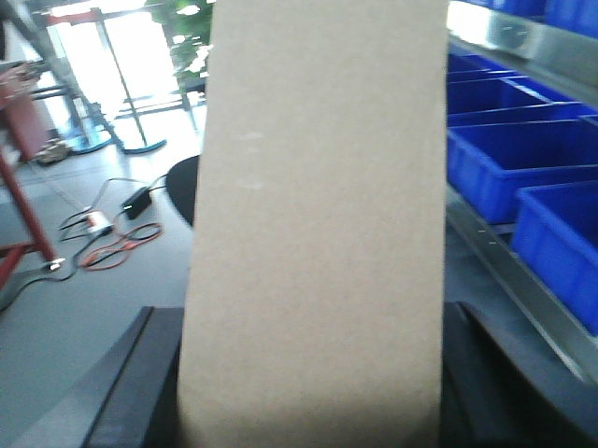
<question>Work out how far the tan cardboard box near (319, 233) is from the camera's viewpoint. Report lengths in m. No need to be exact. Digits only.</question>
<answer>0.08</answer>
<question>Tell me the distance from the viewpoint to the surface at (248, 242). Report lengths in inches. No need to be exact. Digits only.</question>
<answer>3</answer>
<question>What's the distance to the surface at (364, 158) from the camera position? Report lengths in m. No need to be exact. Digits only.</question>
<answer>0.08</answer>
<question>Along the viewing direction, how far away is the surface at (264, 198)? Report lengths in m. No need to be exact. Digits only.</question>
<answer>0.08</answer>
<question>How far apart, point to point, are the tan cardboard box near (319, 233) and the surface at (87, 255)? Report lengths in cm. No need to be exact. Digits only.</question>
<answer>220</answer>
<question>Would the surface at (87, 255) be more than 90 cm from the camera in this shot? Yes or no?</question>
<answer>yes</answer>
